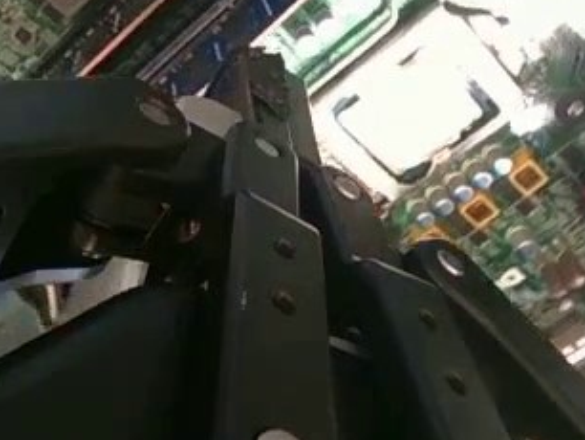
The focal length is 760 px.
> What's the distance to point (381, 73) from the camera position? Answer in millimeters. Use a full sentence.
Measured from the camera, point (381, 73) is 216 mm away.
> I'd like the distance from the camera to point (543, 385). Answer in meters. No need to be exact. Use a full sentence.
Relative to the camera, point (543, 385) sits at a depth of 0.10 m.
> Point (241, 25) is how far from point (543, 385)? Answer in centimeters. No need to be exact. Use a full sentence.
The distance separating point (543, 385) and point (241, 25) is roughly 11 cm.
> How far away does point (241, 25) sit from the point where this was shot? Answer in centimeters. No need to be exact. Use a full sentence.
The estimated depth of point (241, 25) from the camera is 18 cm.
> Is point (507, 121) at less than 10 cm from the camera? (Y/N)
N
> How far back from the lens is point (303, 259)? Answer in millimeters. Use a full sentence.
From the lens, point (303, 259) is about 92 mm away.
